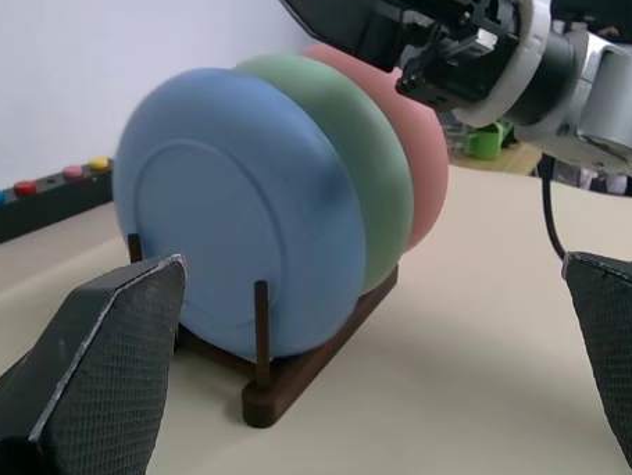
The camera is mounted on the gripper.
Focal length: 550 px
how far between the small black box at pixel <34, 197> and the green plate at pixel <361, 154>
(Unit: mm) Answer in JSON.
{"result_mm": 413}
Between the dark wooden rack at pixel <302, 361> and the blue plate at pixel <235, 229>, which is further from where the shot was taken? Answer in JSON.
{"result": "dark wooden rack"}
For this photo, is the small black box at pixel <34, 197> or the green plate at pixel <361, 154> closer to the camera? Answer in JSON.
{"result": "green plate"}
